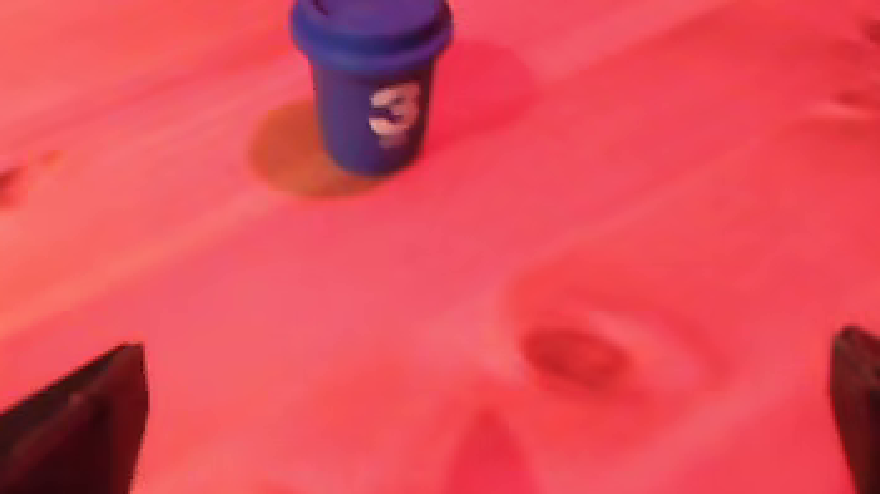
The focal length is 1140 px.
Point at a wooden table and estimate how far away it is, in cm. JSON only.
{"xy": [755, 189], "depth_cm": 26.4}
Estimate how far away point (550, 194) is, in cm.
26.0
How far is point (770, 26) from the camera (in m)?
0.31
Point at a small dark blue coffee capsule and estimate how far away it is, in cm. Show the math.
Pixel: (372, 68)
Edges: (313, 85), (448, 46)
Apparent size = √((448 − 313)² + (85 − 46)²) = 141 px
Actual size ≈ 3.0 cm
Distance = focal length × actual size ÷ apparent size = 1140 × 3.0 ÷ 141 = 24.3 cm
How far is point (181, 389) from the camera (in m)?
0.22
